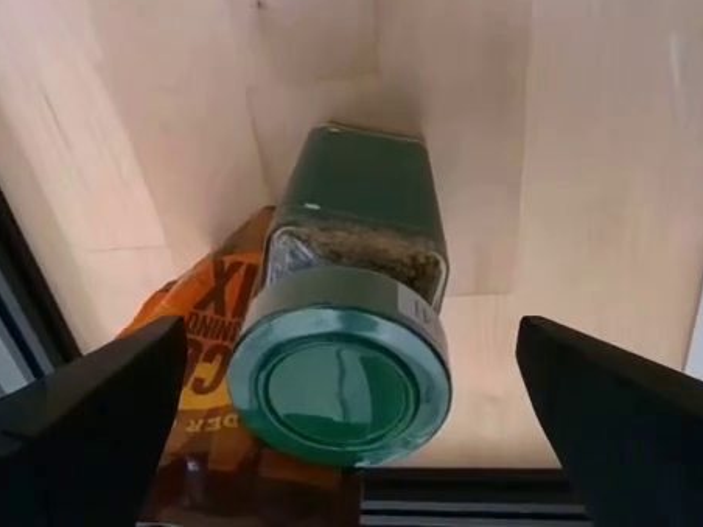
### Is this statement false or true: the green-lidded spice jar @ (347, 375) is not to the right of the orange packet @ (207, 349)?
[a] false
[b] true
a

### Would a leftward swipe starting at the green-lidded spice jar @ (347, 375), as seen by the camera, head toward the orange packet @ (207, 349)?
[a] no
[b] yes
b

